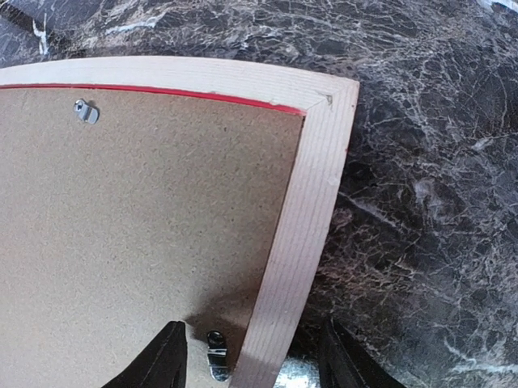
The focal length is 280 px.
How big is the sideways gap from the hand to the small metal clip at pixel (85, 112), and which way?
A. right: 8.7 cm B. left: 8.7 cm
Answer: B.
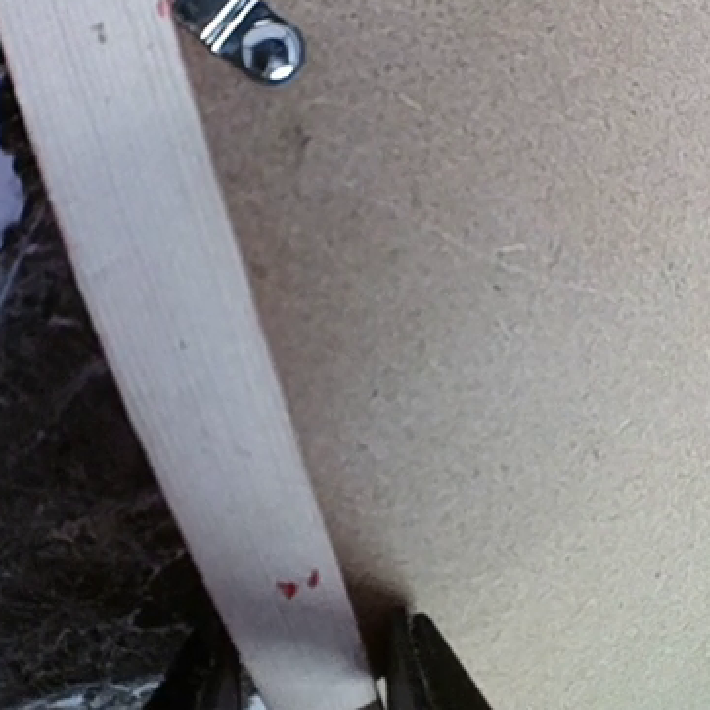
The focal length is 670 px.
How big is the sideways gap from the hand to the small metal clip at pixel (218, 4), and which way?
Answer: Left: 1.1 cm.
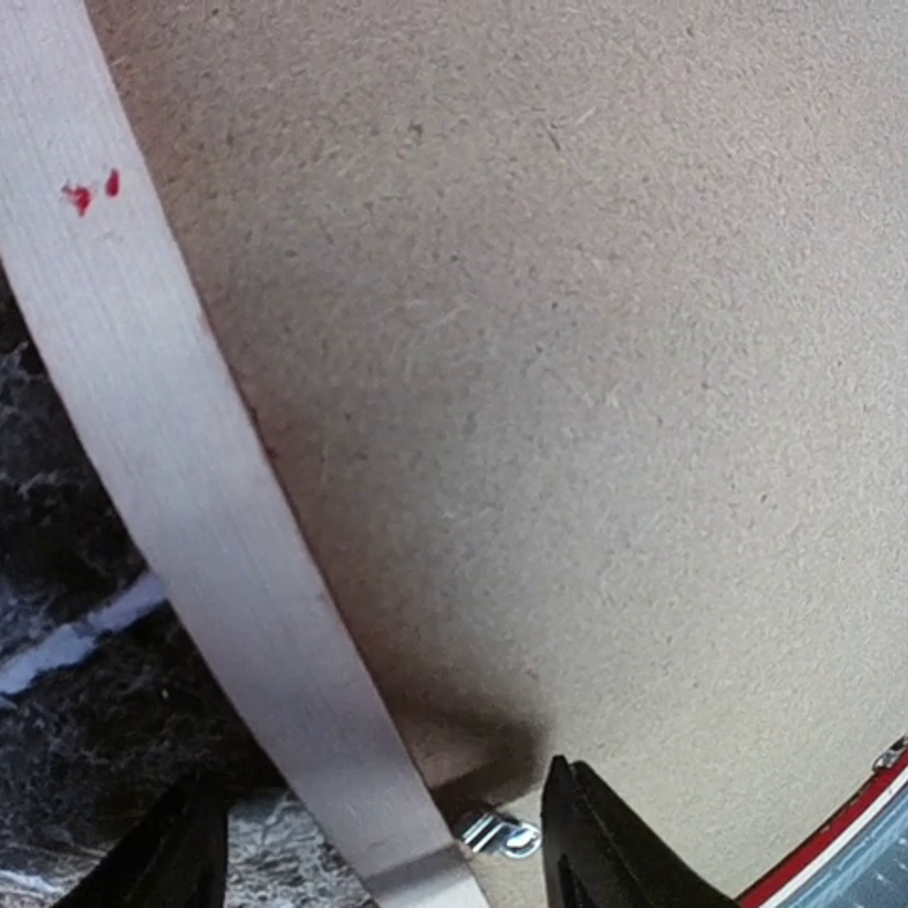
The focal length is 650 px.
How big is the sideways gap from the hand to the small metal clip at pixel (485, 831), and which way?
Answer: Right: 1.7 cm.
